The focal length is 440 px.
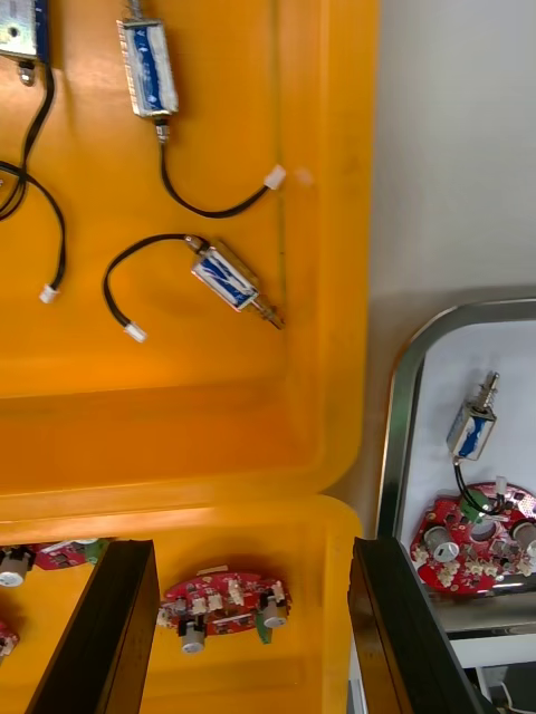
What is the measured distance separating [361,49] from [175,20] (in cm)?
8.5

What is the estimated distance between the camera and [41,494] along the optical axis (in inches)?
6.91

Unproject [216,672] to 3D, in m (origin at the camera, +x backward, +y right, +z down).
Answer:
(-0.357, -0.034, 0.269)

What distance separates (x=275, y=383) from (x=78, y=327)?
10.2 centimetres

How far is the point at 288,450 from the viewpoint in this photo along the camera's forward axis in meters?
0.188

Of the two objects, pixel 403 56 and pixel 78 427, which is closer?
pixel 403 56

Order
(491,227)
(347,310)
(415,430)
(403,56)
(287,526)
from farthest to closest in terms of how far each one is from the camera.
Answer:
1. (287,526)
2. (415,430)
3. (491,227)
4. (403,56)
5. (347,310)

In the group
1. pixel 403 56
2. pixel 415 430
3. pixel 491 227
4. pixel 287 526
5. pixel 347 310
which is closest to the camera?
pixel 347 310

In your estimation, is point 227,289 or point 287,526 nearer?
point 227,289

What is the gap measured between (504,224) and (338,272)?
0.380 ft

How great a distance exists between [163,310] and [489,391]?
18.1cm

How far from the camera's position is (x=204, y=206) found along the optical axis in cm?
19.2

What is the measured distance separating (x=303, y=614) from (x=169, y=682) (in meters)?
0.145

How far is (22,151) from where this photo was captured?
17.7cm

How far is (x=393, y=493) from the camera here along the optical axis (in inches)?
9.95

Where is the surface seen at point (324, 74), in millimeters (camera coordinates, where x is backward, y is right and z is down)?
(-117, 18, -73)

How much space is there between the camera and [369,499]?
0.917 ft

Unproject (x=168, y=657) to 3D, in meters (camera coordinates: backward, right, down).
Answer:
(-0.343, -0.071, 0.247)

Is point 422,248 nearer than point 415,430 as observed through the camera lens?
Yes

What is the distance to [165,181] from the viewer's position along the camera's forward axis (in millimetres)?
184

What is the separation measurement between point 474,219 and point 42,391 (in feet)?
0.755

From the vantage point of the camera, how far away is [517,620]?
0.304 meters

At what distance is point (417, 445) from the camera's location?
0.852 ft
